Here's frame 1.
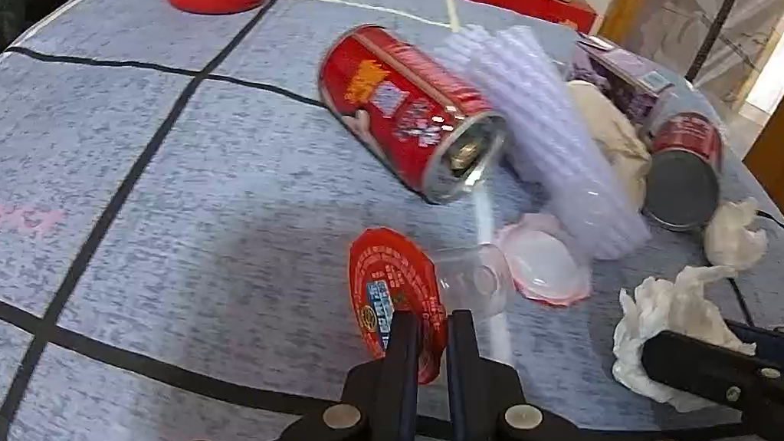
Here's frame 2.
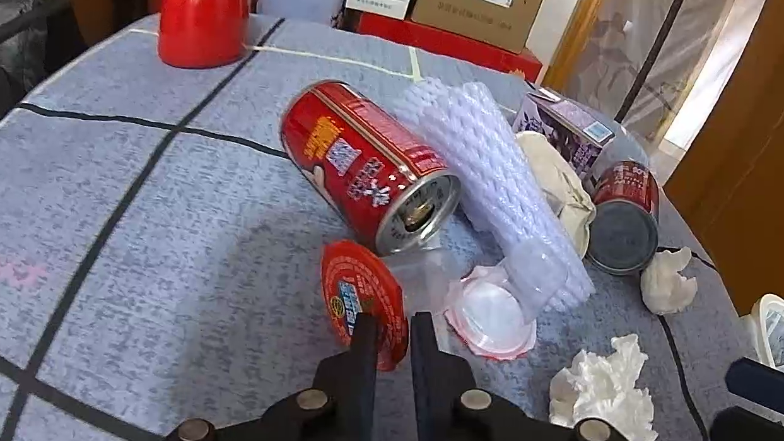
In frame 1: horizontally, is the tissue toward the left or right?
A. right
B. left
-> A. right
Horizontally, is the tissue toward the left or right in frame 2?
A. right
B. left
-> A. right
